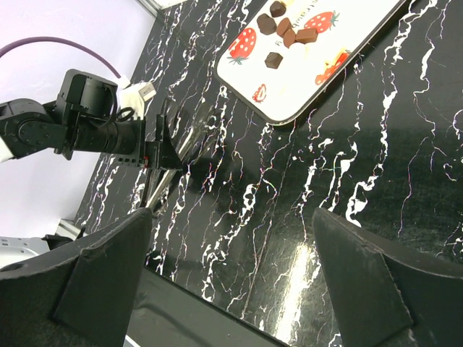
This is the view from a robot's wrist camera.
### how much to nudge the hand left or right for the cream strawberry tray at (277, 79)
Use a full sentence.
The TCP must translate sideways to align with the cream strawberry tray, by 8.2 cm right.

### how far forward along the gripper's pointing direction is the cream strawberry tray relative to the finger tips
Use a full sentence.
The forward distance from the fingertips along the tool axis to the cream strawberry tray is 38.9 cm.

